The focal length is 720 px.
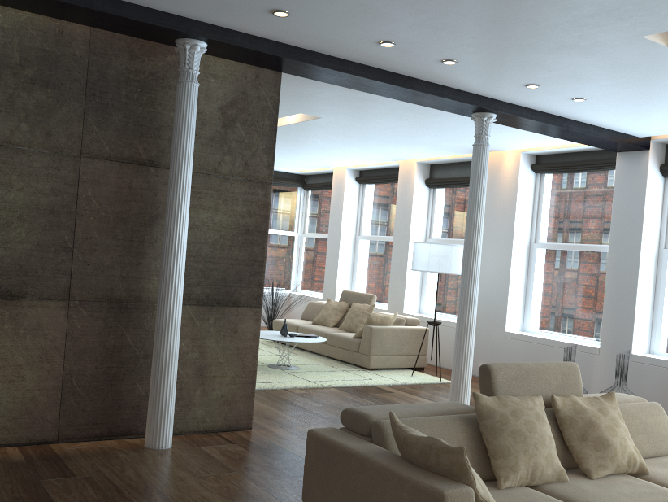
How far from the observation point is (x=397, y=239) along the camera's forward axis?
11.3m

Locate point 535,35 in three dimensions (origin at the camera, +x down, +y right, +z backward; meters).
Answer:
(-1.39, 1.30, -4.74)

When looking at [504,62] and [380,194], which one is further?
[380,194]

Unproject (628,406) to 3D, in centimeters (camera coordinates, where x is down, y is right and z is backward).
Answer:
(98, 185, -460)

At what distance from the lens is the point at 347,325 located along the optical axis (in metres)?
10.4

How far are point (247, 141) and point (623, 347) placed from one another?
4908mm

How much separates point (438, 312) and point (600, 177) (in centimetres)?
322

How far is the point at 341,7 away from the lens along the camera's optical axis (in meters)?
4.48

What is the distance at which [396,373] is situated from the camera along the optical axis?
30.7ft

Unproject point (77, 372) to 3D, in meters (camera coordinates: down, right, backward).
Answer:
(0.85, -1.80, -5.00)

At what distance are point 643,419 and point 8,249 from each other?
4.23m

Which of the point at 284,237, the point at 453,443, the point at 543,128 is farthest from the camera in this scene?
the point at 284,237

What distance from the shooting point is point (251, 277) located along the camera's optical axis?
5.74 metres

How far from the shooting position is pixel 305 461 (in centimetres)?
361

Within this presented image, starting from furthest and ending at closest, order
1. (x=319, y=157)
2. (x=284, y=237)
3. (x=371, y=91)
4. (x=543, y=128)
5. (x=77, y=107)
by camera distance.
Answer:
(x=284, y=237) > (x=319, y=157) > (x=543, y=128) > (x=371, y=91) > (x=77, y=107)

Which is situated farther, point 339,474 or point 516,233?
point 516,233

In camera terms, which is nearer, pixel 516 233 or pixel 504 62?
pixel 504 62

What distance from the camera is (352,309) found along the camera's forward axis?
34.5ft

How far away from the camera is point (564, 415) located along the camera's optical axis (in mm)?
4089

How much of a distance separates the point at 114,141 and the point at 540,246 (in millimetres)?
6146

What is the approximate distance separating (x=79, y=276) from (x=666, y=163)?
20.9ft

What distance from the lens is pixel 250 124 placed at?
5.69 meters

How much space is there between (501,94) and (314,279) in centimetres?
786
